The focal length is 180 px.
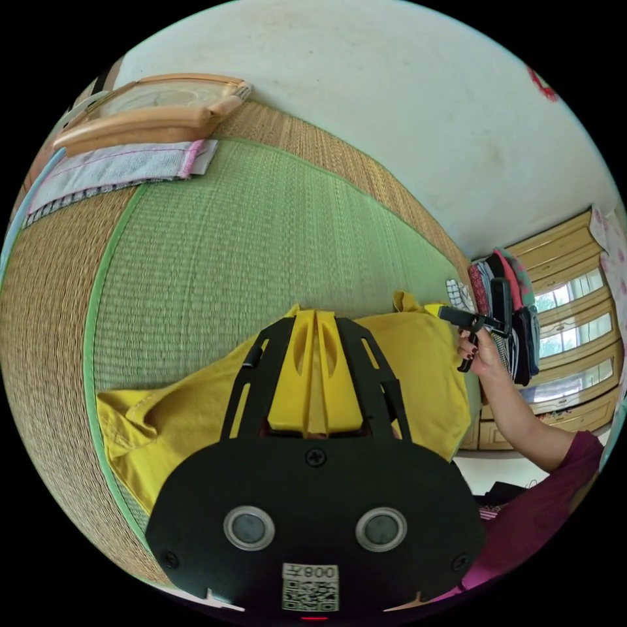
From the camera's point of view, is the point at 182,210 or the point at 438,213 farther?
the point at 438,213

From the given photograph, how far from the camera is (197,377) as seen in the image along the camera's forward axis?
0.148 metres

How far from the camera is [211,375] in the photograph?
0.513ft

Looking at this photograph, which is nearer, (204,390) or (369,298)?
(204,390)

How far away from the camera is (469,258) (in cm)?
128.2

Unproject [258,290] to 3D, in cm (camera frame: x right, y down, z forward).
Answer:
(-7.2, -3.5, 21.4)

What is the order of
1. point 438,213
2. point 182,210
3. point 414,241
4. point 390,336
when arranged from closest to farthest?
1. point 182,210
2. point 390,336
3. point 414,241
4. point 438,213

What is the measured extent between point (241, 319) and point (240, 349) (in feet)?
0.114

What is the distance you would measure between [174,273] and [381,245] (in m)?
0.407

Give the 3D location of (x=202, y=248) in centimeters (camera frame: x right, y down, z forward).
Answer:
(-13.7, -8.3, 18.2)

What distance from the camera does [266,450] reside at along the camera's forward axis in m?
0.048

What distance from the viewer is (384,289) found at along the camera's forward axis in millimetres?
361

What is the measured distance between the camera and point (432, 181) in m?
0.638

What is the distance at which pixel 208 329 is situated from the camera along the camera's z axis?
172 mm

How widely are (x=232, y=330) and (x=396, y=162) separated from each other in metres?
0.895

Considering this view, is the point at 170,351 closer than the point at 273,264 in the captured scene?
Yes

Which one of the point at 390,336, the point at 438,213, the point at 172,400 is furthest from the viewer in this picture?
the point at 438,213

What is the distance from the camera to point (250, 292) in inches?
8.15

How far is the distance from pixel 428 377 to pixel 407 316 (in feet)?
0.509

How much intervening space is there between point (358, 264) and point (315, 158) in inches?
11.96

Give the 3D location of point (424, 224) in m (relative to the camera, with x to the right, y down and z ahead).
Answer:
(0.493, -0.435, 0.694)

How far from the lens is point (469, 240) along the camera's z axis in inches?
41.43

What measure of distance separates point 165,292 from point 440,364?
566 mm
